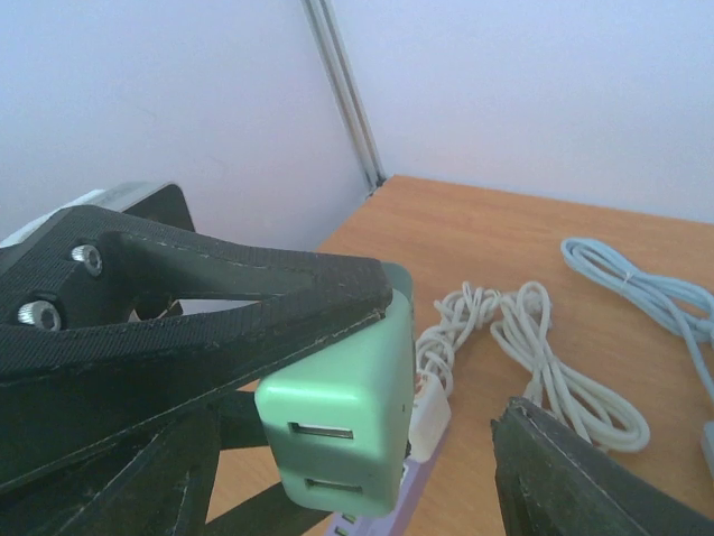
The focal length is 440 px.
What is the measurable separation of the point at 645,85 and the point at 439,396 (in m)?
0.385

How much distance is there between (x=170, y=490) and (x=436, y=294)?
0.496 metres

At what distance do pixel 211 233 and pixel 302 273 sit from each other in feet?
1.863

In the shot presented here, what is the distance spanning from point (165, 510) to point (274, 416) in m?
0.023

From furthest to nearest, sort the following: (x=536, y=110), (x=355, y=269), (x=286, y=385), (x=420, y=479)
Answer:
(x=536, y=110)
(x=420, y=479)
(x=355, y=269)
(x=286, y=385)

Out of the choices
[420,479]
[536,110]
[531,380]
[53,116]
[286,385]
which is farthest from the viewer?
[536,110]

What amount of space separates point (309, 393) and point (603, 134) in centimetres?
55.9

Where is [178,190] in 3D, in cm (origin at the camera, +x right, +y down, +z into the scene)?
(-7.0, -3.1, 17.2)

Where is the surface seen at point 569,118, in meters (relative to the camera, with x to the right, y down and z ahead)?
(0.256, -0.180, 0.527)

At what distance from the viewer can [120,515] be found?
0.062 metres

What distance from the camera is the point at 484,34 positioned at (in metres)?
0.522

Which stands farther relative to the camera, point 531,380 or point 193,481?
point 531,380

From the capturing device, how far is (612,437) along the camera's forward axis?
1.160 feet

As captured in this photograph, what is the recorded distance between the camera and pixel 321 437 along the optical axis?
81 millimetres

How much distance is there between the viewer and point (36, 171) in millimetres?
456

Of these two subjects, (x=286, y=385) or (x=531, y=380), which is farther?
(x=531, y=380)

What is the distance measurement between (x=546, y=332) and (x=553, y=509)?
1.266 ft

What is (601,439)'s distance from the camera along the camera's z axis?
35.7 centimetres

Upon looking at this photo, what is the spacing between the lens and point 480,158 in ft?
2.160

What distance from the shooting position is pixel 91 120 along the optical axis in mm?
481

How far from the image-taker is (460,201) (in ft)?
2.234

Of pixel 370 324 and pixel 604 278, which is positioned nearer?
pixel 370 324

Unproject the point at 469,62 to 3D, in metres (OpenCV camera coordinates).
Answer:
(0.144, -0.263, 0.560)
